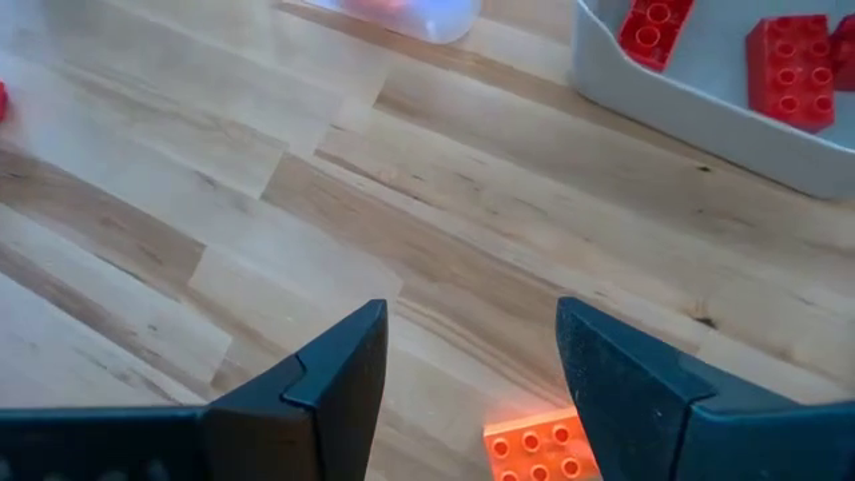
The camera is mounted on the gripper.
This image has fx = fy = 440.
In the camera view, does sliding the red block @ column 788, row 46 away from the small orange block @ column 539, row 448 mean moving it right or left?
Right
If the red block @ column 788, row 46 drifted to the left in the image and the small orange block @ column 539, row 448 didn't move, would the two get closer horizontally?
Yes
